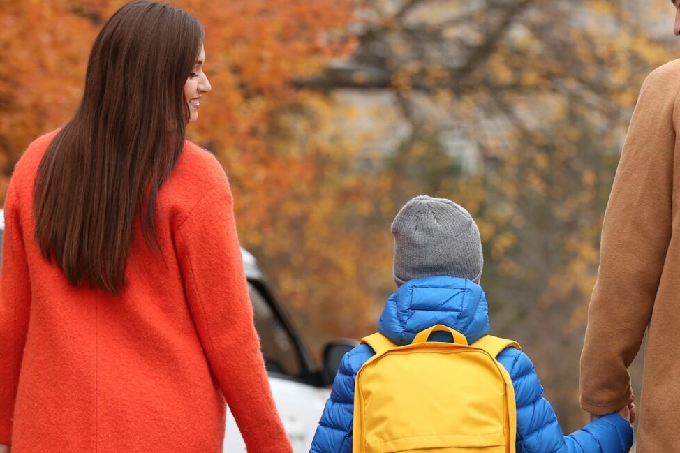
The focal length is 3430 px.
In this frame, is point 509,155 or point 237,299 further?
point 509,155

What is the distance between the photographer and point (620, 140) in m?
38.3

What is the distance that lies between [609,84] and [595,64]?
0.25 m

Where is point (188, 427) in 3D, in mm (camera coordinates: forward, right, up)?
(7571, -335, -444)

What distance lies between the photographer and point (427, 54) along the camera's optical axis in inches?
1355

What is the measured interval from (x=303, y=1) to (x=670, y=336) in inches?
761

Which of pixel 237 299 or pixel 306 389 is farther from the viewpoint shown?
pixel 306 389

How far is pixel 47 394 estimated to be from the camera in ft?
24.8

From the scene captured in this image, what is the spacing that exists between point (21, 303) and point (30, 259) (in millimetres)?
137

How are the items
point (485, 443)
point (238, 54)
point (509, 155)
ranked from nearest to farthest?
point (485, 443) < point (238, 54) < point (509, 155)

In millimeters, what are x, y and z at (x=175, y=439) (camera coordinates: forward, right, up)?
(7533, -361, -468)

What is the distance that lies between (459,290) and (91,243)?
0.85 m

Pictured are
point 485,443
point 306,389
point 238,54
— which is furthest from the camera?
point 238,54

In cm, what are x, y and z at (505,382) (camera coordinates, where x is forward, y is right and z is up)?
(752, 36, -34)

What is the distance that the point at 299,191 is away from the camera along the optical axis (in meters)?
38.0

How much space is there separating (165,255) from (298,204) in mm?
33288

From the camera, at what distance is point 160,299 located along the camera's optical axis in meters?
7.68

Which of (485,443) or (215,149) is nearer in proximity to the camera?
(485,443)

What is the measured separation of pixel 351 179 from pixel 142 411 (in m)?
40.5

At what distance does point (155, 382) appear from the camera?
298 inches

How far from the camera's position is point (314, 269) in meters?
64.6

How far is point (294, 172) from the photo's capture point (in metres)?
27.7

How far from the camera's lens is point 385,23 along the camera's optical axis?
33.0 meters
